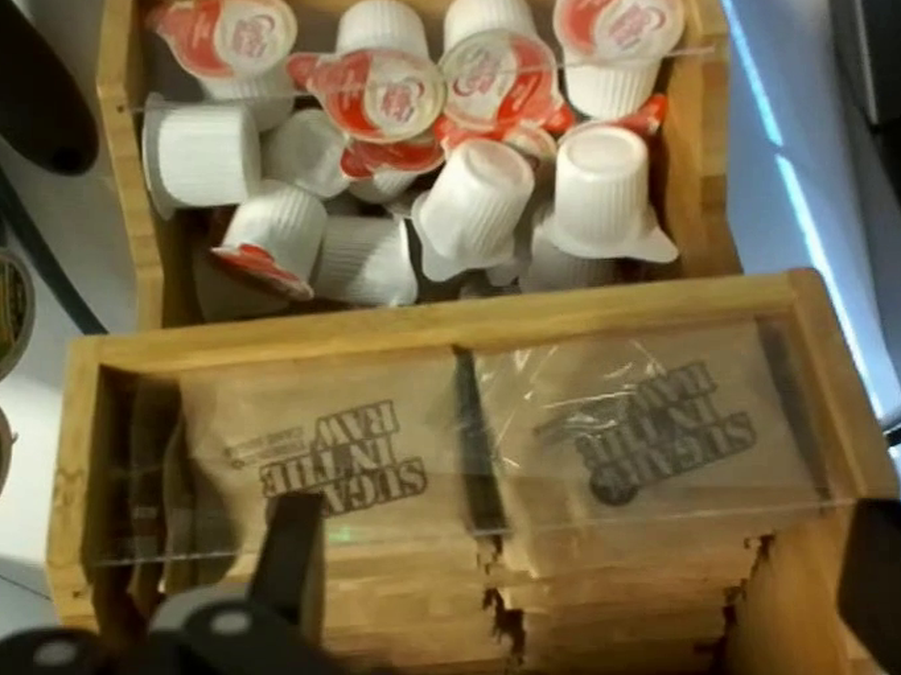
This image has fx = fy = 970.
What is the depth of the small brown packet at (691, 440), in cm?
20.7
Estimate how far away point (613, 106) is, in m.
0.280
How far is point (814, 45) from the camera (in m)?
0.318
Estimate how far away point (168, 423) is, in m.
0.214
